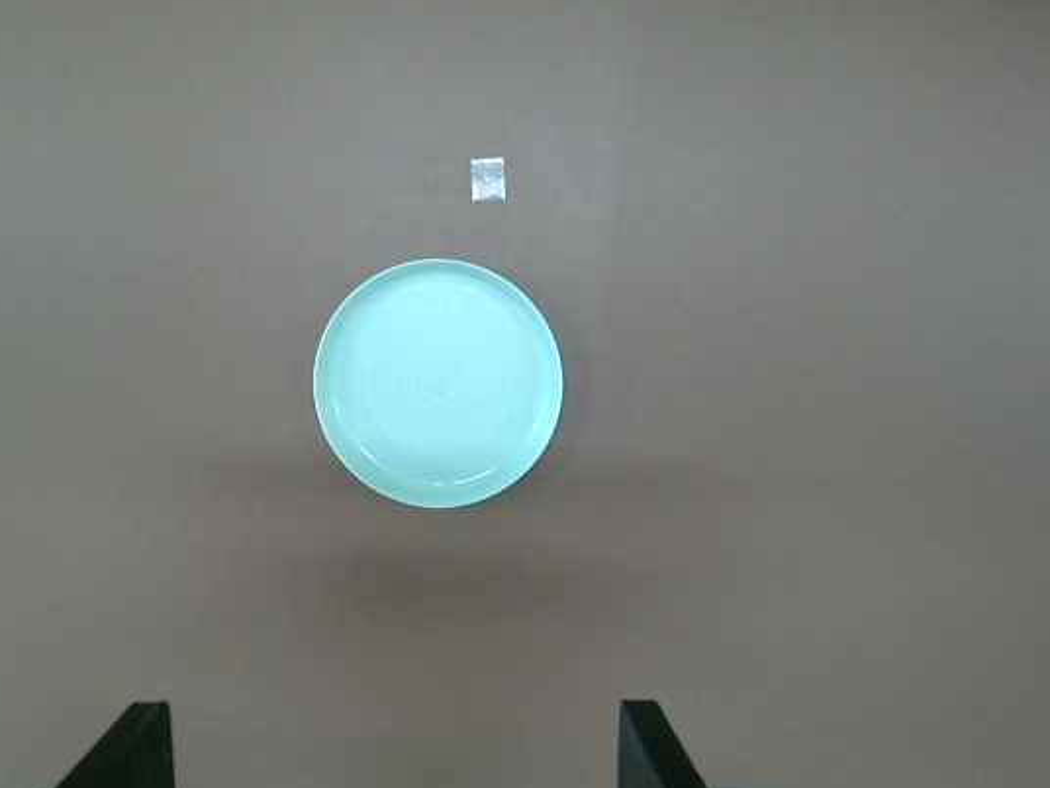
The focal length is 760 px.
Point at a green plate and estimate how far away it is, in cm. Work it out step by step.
Location: (435, 373)
Endpoints: (382, 272), (492, 493)
Size in pixels = √((492 − 382)² + (493 − 272)²) = 247 px
Physical size ≈ 18.3 cm
Distance = focal length × physical size / size in pixels = 760 × 18.3 / 247 = 56.3 cm
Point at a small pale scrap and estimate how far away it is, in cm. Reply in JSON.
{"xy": [484, 169], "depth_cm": 54.5}
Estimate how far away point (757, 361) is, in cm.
55.8
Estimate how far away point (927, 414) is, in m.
0.56
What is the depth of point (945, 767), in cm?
60.3
